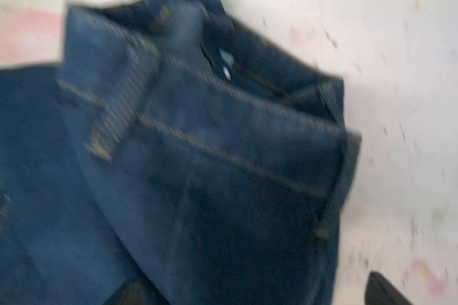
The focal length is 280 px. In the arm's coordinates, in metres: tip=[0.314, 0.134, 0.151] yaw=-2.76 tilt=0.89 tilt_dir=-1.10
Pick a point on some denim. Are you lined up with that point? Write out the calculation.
Denim: at (173, 174)
Where the gripper would land if lowered vertically: (266, 269)
Offset right in the image: about -0.049 m
Offset up in the image: about 0.049 m
Image right, in the arm's axes = (cos(yaw), sin(yaw)) = (cos(-2.76), sin(-2.76)) = (-0.928, -0.372)
Image up, in the arm's axes = (-sin(yaw), cos(yaw)) = (0.372, -0.928)
Move = offset right * image right + offset up * image up = -0.049 * (-0.928, -0.372) + 0.049 * (0.372, -0.928) = (0.064, -0.027) m
Target = tip + move = (0.314, 0.134) + (0.064, -0.027) = (0.378, 0.107) m
Distance to move = sqrt(0.064^2 + (-0.027)^2) = 0.069 m
Lined up (within 0.02 m)? 0.069 >= 0.02, so no
